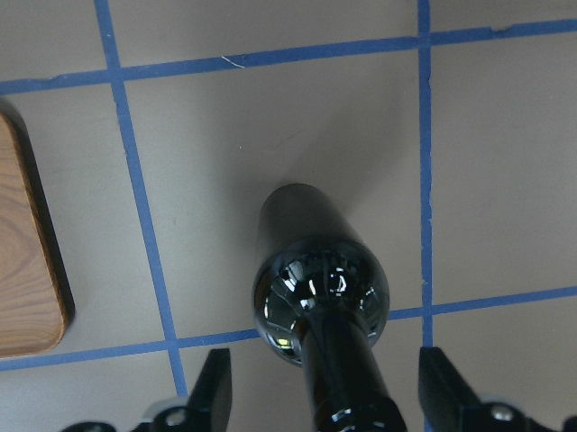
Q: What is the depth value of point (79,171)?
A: 34.2 centimetres
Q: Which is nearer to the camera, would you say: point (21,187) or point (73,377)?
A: point (21,187)
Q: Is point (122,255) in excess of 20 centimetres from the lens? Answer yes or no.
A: yes
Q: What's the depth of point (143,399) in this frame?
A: 40.5 centimetres
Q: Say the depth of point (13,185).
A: 33.9 centimetres
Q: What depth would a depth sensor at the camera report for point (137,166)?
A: 34.3 centimetres
